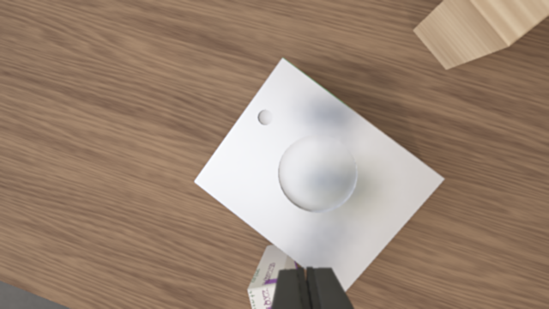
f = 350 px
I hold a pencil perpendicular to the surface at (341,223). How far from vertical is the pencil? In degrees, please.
0°
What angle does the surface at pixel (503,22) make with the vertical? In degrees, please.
90°
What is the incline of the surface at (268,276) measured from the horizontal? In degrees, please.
90°
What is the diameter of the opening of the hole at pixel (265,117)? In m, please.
0.009 m
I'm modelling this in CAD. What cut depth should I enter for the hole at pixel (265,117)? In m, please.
0.005 m
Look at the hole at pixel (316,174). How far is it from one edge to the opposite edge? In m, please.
0.047 m
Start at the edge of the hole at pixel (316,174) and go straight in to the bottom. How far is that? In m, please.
0.005 m
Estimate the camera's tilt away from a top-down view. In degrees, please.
11°
